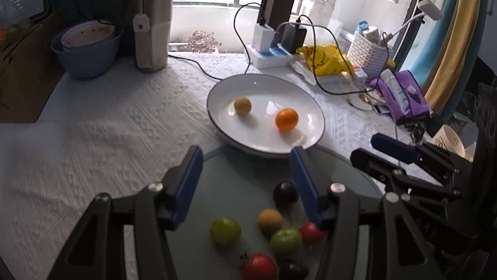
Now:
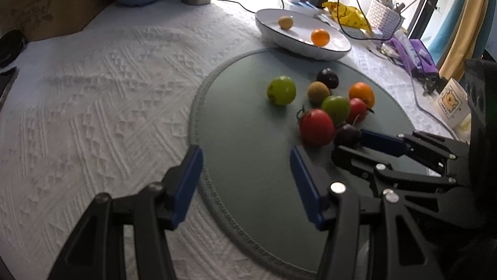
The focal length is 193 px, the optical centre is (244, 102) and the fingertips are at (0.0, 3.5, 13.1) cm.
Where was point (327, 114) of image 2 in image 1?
[272, 257]
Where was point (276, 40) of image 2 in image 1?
[230, 142]
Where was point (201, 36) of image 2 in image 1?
[147, 135]
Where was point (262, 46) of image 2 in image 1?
[215, 143]
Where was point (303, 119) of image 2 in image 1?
[244, 267]
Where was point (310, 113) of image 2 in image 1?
[252, 260]
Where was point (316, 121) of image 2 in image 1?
[257, 270]
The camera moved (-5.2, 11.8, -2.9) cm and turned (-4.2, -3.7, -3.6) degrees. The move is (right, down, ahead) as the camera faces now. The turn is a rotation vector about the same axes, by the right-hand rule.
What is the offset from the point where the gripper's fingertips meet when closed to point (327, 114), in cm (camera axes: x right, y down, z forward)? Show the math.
In image 1: (272, 257)
Lens distortion: too large to triangulate
Estimated depth: about 15.9 cm
Right of the camera: about 7.3 cm
Down from the camera: about 1.1 cm
Offset = (right, down, depth) - fingertips = (7.3, 1.1, 15.9) - (0.0, 3.5, 13.1) = (7.3, -2.4, 2.8) cm
Between the fingers? no
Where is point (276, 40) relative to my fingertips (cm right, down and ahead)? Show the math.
In image 1: (230, 142)
Lens distortion: small
With the camera's turn undone = (230, 142) rotated by (4.2, 3.7, 3.6) degrees = (241, 127)
Shift in y = 127 - 40 = 87 px
Pixels from centre = 127 - 102 = 25 px
Depth = (focal length * move down - pixels from centre * move ahead) / shift = (193 * 11.8 - 25 * (-2.9)) / 87 = (2277.4 - (-72.5)) / 87 = 2349.9 / 87 = 27.0 cm
Right of the camera: about 4.7 cm
Down from the camera: about -9.1 cm
Offset = (right, down, depth) - fingertips = (4.7, -9.1, 27.0) - (0.0, 3.5, 13.1) = (4.7, -12.6, 13.9) cm
Between the fingers? no
